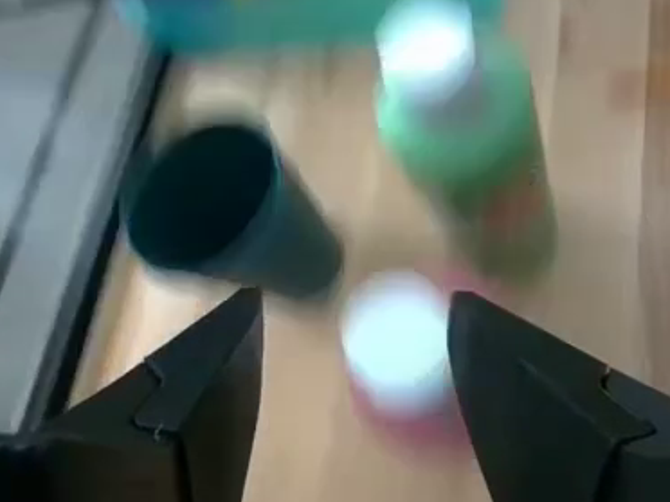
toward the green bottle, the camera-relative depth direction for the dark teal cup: closer
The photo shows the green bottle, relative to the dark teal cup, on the right.
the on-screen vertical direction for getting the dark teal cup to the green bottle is up
